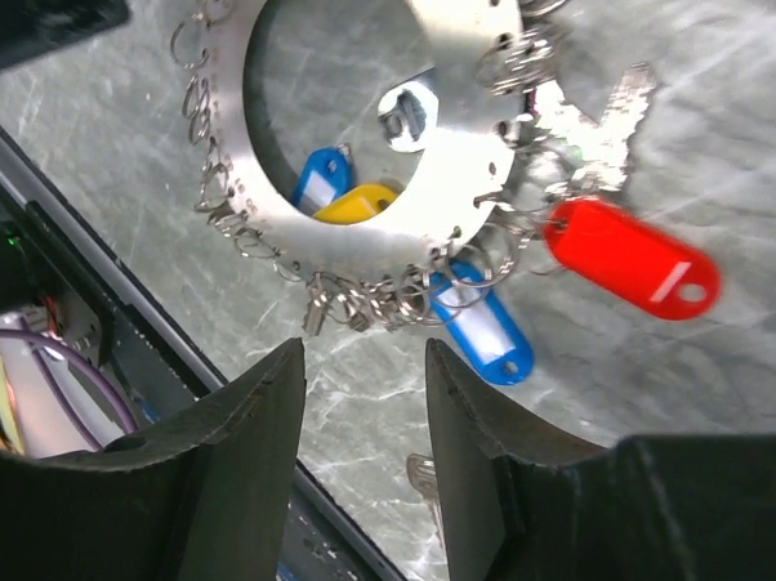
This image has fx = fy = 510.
**Question:** Does reaching the blue key located at [493, 342] mean moving the hand left or right?
**Answer:** Right.

**Question:** Do we move right or left to line up with the red key located at [656, 271]?
**Answer:** Right.

**Question:** In a straight line, how far is the yellow-headed key located at [364, 202] from the fingertips? Roughly is fine.
**Answer:** 59 mm.

